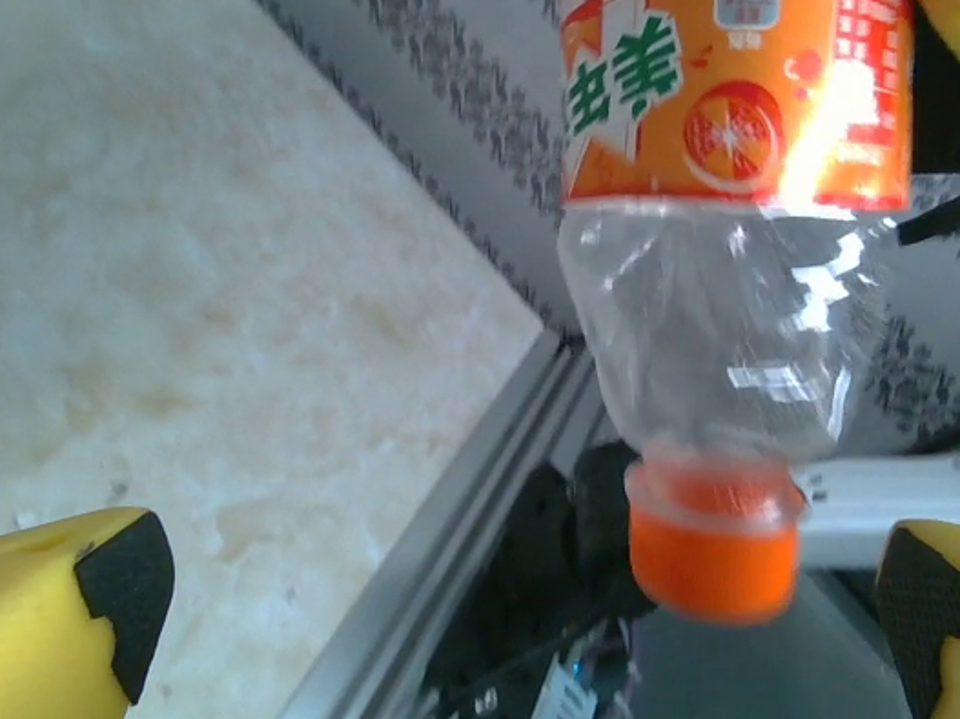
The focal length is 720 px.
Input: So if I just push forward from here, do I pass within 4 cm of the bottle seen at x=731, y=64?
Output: no
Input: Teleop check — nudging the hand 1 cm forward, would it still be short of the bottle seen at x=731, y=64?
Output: yes
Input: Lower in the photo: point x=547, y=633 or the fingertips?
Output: point x=547, y=633
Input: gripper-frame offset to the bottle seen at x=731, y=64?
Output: right: 2.8 cm, up: 5.7 cm and forward: 3.1 cm
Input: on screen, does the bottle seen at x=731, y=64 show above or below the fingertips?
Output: above
